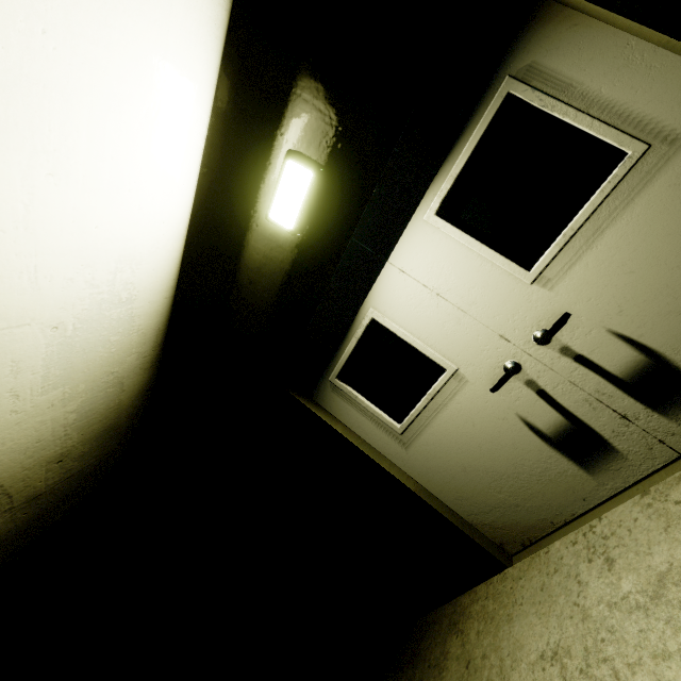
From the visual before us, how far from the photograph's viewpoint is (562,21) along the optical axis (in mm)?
1646

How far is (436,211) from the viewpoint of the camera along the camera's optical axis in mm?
2174

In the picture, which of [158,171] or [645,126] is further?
[158,171]

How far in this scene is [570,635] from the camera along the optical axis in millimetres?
1911

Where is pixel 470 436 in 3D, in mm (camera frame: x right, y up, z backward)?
(1005, -742, -2625)

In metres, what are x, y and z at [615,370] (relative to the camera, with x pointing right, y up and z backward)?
(1.65, -0.18, -2.04)

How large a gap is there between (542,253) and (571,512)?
188 centimetres

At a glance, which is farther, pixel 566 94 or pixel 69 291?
pixel 69 291

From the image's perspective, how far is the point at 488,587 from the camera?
281 cm

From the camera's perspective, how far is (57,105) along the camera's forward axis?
4.90ft

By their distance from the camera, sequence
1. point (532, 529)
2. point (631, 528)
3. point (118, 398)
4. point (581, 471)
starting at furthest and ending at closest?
point (118, 398) > point (532, 529) > point (581, 471) > point (631, 528)

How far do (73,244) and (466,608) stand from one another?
393 cm

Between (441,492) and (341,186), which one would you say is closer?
(341,186)

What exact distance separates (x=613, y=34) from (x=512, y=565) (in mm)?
3470

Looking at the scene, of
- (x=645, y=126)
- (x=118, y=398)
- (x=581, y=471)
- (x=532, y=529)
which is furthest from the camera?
(x=118, y=398)

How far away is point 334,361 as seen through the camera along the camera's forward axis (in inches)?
117

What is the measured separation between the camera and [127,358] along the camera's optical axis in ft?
9.34

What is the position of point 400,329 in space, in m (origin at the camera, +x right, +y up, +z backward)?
(0.45, 0.08, -2.56)

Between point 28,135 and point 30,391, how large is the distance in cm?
162

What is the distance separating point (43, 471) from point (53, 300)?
1.75m

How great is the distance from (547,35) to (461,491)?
2.99 meters

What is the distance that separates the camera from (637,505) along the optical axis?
2070mm

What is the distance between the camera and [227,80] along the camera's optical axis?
2076 millimetres
